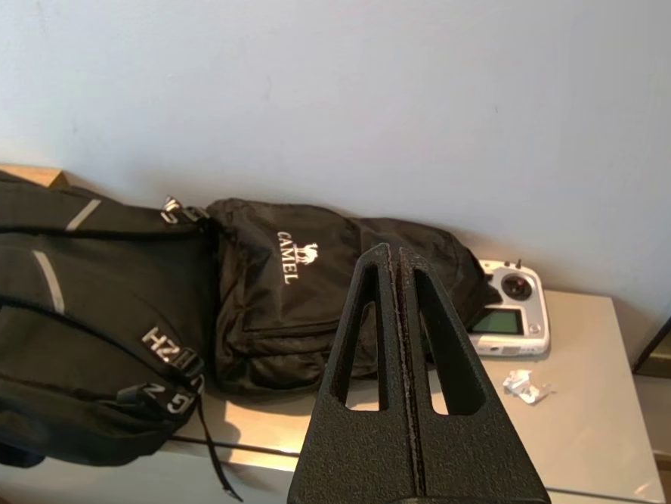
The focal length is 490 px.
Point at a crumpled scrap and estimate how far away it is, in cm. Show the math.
Pixel: (524, 387)
Edges: (510, 372), (539, 401)
Span in the image = √((539 − 510)² + (401 − 372)²) = 41 px
Real span ≈ 5.4 cm
Distance from the camera = focal length × real span / span in the image = 490 × 5.4 / 41 = 64.5 cm
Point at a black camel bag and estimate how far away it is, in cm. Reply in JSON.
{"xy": [292, 296], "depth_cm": 64.4}
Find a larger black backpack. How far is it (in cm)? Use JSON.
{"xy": [20, 302], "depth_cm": 48.8}
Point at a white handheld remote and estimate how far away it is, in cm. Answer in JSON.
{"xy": [511, 318], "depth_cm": 71.8}
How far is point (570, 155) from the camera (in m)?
0.634
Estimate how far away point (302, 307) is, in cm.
64.0
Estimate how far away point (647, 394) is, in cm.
101.3
